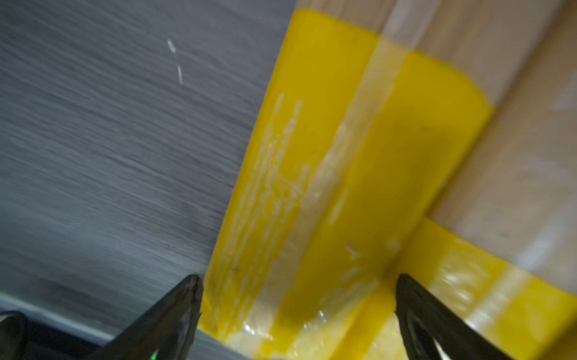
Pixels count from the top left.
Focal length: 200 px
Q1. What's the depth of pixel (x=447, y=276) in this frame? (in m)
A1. 0.088 meters

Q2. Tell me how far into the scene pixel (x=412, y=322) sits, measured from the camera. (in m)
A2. 0.083 meters

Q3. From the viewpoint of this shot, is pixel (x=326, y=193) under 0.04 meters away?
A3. no

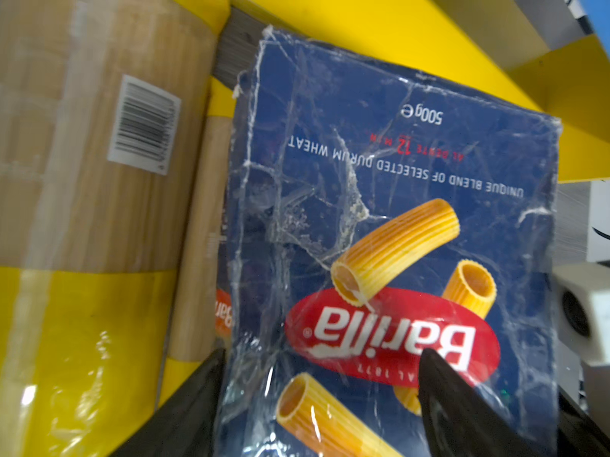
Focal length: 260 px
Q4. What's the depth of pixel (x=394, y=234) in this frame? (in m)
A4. 0.097 meters

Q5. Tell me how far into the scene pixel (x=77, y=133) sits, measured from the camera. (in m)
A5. 0.113 meters

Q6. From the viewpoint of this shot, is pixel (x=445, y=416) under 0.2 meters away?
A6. yes

